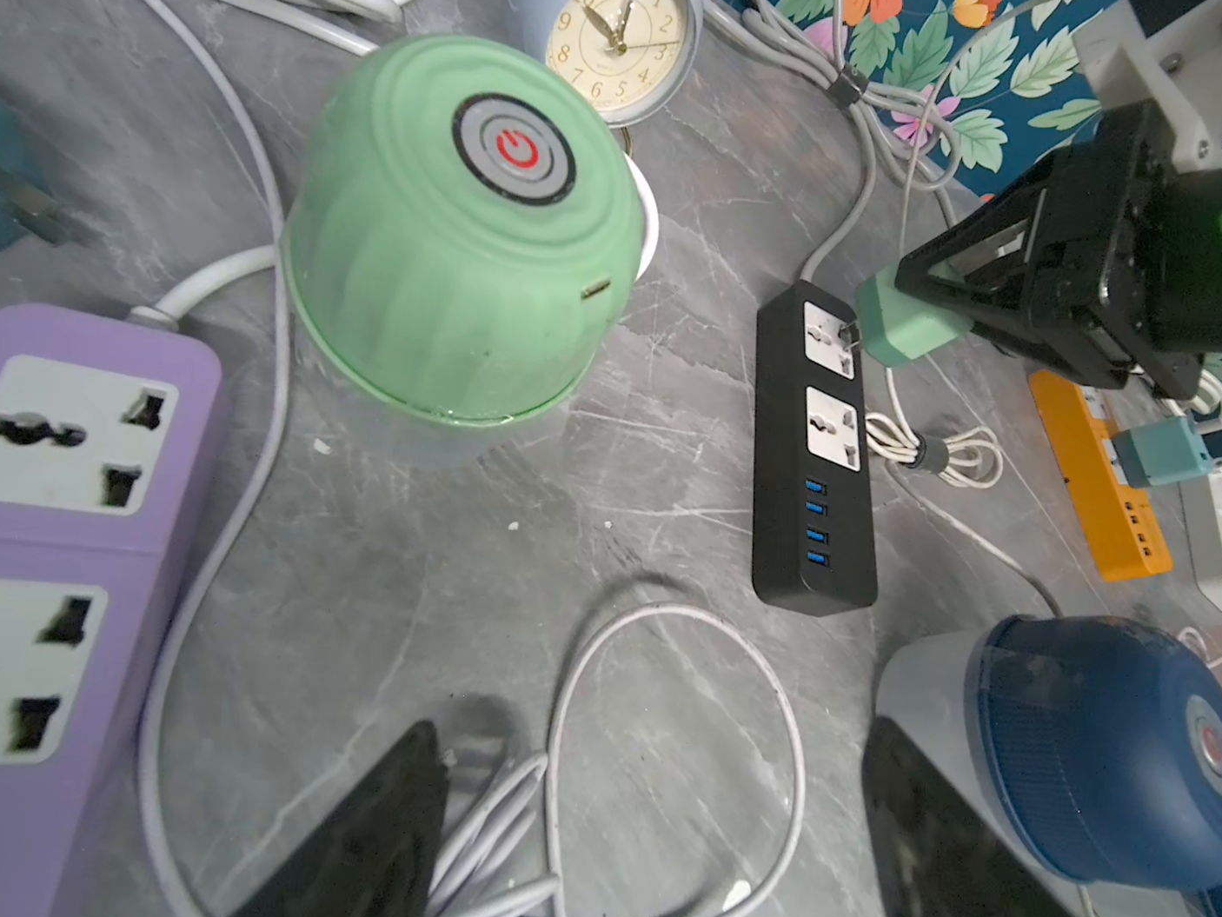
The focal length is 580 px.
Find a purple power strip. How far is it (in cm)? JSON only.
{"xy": [21, 568], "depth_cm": 12.9}
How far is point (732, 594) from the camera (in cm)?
26.0
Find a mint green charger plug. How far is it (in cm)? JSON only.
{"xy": [907, 328], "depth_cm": 26.7}
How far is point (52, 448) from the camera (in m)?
0.138
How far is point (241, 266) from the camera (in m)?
0.193
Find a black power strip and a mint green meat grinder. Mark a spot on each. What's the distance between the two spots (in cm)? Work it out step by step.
Black power strip: pixel (816, 472), depth ≈ 27.2 cm
Mint green meat grinder: pixel (455, 255), depth ≈ 12.1 cm
Gap in the image plane ≈ 12.7 cm
Depth gap = 27.2 - 12.1 = 15.1 cm
Straight-line distance = √(gap in the image plane² + depth gap²) = √(12.7² + 15.1²) = 19.7 cm
